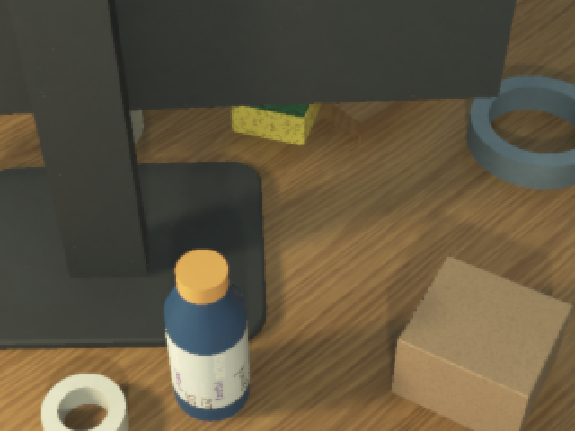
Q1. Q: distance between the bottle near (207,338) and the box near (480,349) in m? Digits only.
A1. 0.163

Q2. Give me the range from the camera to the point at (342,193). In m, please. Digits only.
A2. 0.802

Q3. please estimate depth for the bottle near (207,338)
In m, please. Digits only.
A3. 0.604

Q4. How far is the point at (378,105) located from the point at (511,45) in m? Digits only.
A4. 0.157

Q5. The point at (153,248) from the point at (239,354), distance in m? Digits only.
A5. 0.149

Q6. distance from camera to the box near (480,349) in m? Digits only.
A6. 0.638

